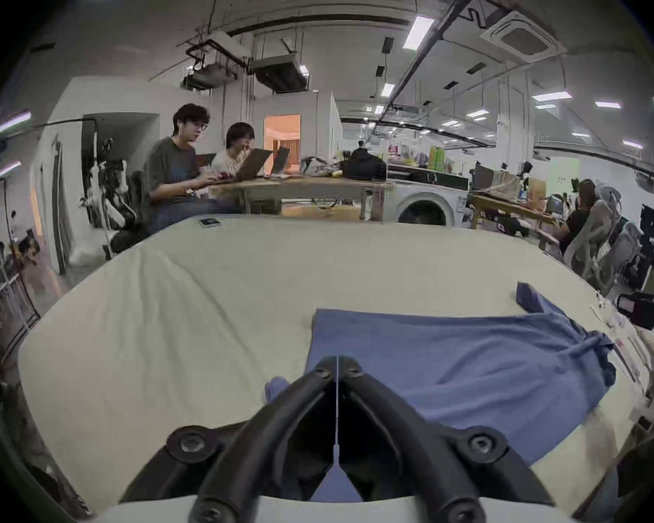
Q1. From the camera's point of view, how much farther is pixel [407, 211] than pixel [451, 289]? Answer in cm.
A1. Roughly 83.8 cm.

Q2. Distance between pixel [461, 144] and pixel [409, 312] please
Answer in cm.
A2. approx 911.6 cm

Q3. Tell which is farther away: pixel [289, 196] or pixel [426, 250].
A3. It's pixel [289, 196].

Q4. Next, the distance between pixel [289, 196] and pixel [426, 250]. Answer in cm.
A4. My estimate is 86.3 cm.

Q5. What's farther from the viewpoint: pixel [409, 312] or pixel [461, 144]?
A5. Pixel [461, 144], by depth.

